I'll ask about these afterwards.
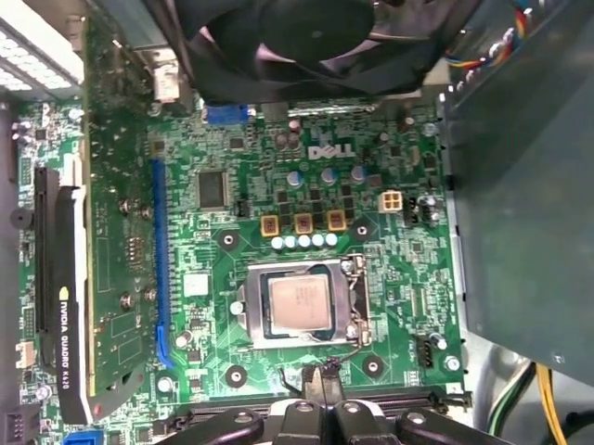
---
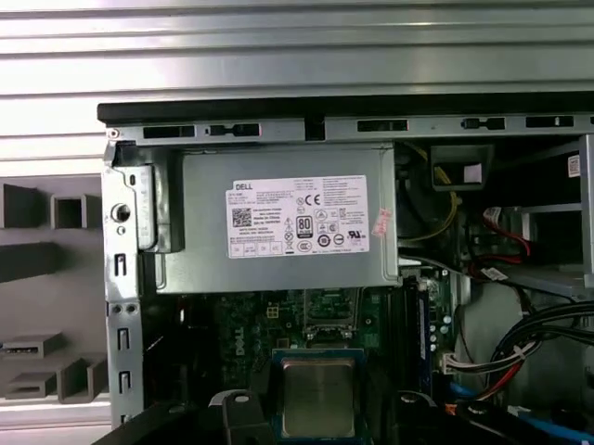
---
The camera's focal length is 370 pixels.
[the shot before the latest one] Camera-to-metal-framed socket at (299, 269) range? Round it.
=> 8 inches
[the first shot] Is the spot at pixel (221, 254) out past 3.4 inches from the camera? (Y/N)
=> Y
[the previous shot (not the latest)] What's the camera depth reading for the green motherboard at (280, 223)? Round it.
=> 8 inches
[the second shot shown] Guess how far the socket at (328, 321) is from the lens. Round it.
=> 13 inches
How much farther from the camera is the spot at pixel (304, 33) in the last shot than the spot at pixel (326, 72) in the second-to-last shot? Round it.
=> 8 inches
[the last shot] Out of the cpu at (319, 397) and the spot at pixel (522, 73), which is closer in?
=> The cpu at (319, 397)
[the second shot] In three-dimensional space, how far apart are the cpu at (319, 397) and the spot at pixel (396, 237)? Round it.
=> 4 inches
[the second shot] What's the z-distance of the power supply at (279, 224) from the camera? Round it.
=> 8 inches
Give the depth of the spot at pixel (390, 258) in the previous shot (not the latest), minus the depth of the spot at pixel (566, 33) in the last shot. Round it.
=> -6 inches
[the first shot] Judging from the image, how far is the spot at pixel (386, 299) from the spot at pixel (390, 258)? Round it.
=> 1 inch
